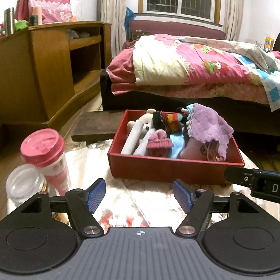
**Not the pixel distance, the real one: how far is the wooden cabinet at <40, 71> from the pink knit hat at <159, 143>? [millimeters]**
684 mm

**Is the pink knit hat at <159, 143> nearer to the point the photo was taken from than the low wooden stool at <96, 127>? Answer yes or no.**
yes

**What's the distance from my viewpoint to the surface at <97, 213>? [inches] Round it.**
11 in

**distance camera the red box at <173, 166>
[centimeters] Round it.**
31 cm

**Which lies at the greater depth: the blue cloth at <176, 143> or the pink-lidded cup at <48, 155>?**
the blue cloth

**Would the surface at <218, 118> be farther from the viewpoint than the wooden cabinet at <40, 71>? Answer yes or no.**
no

